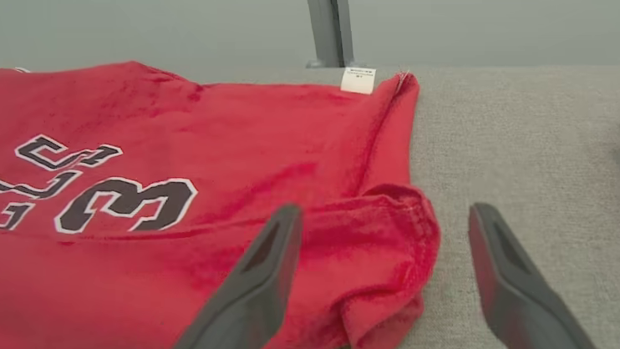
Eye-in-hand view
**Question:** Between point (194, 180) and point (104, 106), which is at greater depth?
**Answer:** point (104, 106)

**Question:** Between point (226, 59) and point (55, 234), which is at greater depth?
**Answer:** point (226, 59)

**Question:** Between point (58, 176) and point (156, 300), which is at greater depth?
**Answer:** point (58, 176)

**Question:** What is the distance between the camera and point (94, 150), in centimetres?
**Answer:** 29.8

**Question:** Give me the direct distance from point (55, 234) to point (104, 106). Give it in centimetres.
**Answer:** 12.3

